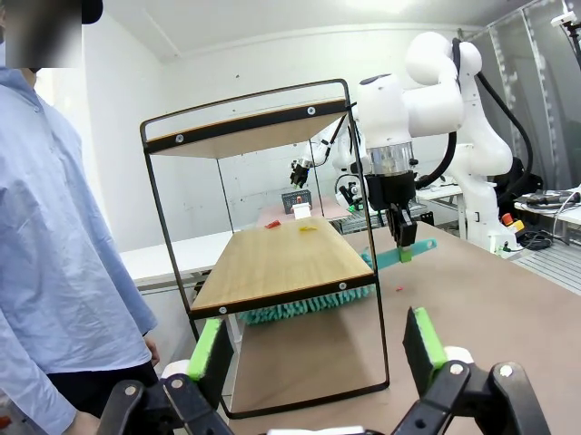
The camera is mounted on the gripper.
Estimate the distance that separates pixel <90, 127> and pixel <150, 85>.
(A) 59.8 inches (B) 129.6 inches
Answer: A
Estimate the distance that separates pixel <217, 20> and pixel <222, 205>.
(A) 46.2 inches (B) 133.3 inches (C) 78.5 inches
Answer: C
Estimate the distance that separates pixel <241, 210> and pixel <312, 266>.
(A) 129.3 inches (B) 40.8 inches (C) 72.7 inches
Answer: A
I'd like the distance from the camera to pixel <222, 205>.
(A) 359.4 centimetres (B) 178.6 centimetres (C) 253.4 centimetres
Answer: A
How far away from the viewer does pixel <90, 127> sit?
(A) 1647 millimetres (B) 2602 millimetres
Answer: A
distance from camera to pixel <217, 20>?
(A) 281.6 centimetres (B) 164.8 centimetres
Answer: A
